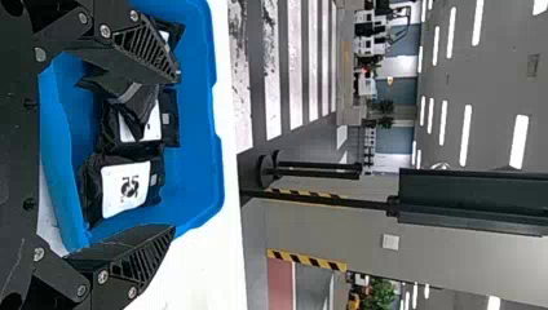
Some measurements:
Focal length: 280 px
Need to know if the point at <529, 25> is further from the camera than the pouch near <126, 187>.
yes
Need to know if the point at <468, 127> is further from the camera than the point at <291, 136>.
yes
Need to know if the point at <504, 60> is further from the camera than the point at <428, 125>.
no
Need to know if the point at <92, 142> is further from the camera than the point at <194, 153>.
no
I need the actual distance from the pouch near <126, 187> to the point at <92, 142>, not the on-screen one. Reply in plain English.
About 0.06 metres, straight-line.
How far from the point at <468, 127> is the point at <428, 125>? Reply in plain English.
It comes to 4.04 metres.
